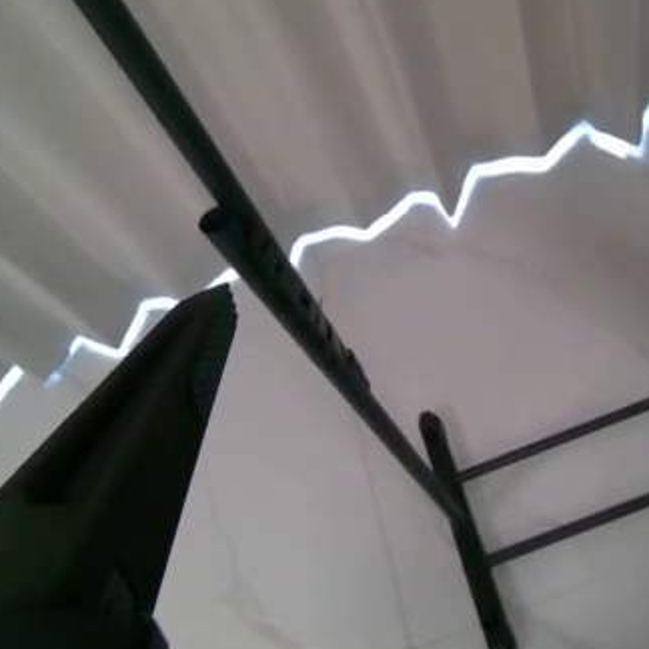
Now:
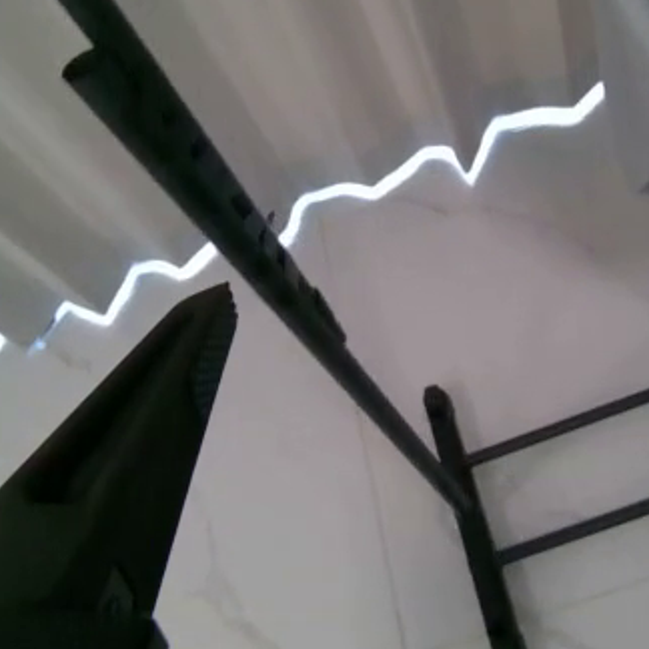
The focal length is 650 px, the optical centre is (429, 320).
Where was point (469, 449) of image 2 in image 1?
[460, 467]
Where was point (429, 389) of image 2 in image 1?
[423, 415]
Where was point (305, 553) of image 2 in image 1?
[318, 562]
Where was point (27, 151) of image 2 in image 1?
[52, 203]
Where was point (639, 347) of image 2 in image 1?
[606, 374]
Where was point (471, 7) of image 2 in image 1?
[454, 73]
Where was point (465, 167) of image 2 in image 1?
[449, 211]
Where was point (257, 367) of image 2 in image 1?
[265, 395]
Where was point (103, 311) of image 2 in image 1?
[115, 345]
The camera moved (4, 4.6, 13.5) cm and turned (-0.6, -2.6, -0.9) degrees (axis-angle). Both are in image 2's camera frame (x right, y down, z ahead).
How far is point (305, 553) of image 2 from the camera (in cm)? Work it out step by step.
Same point in image 1: (318, 562)
Lens distortion: small
Without the rotation = (318, 562) rotated by (0.6, 2.6, 0.9) degrees = (345, 551)
Shift in x = 345 - 305 = 40 px
Pixels from centre = 345 - 429 = -84 px
Depth = (focal length * move right - pixels from centre * move ahead) / shift = (650 * 4 - (-84) * 13.5) / 40 = (2600 - (-1134)) / 40 = 3734 / 40 = 93.3 cm
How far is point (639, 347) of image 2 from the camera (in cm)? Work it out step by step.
Same point in image 1: (606, 374)
Lens distortion: small
Without the rotation = (606, 374) rotated by (0.6, 2.6, 0.9) degrees = (637, 371)
Shift in y = 371 - 347 = 24 px
Pixels from centre = 371 - 320 = 51 px
Depth = (focal length * move down - pixels from centre * move ahead) / shift = (650 * 4.6 - 51 * 13.5) / 24 = (2990 - 688.5) / 24 = 2301.5 / 24 = 95.9 cm
